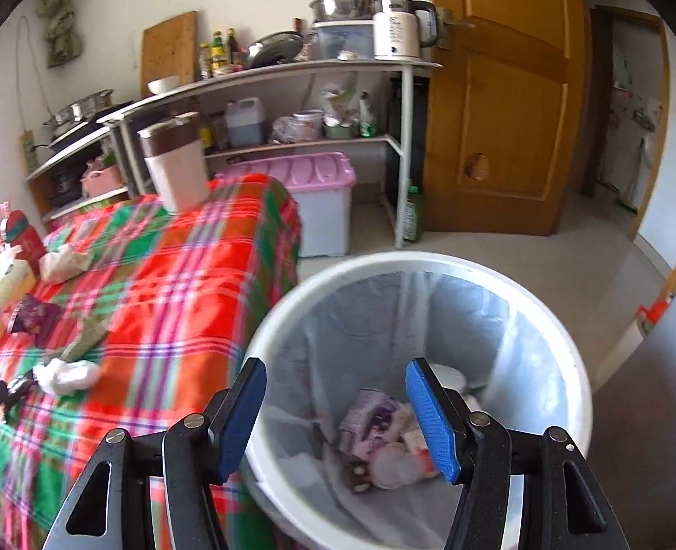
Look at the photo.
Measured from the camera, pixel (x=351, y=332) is 26.2 cm away.
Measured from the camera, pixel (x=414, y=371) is 10.6 cm away.
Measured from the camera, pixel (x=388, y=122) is 111.0 cm away.
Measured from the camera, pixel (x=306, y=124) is 103.3 cm away.
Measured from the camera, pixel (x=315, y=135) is 108.1 cm away.
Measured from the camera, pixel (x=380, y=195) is 139.1 cm away.
